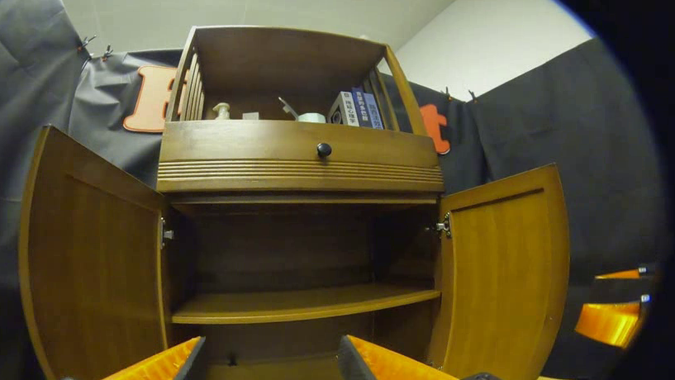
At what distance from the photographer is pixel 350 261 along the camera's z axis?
789 mm

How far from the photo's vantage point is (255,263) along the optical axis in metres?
0.68

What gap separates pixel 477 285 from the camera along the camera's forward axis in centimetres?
38.5

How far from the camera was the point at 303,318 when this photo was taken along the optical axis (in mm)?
386

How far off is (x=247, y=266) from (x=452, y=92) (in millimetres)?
1458

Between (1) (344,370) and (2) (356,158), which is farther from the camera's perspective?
(2) (356,158)

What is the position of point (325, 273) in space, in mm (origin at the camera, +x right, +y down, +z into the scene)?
(-30, 278, 751)

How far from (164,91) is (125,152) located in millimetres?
312

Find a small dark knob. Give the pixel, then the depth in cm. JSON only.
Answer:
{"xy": [324, 150], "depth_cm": 43.7}

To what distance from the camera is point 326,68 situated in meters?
0.79

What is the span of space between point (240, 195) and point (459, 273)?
0.42 metres

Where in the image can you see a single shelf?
[305,304]

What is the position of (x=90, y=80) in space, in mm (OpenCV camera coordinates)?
(-830, -513, 562)

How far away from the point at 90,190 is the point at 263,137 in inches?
11.46

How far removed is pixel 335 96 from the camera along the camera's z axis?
915mm

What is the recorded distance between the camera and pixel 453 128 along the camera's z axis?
1173 mm

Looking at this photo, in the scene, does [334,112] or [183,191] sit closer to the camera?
[183,191]

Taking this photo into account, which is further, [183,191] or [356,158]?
[356,158]

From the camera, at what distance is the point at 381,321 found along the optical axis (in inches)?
27.84
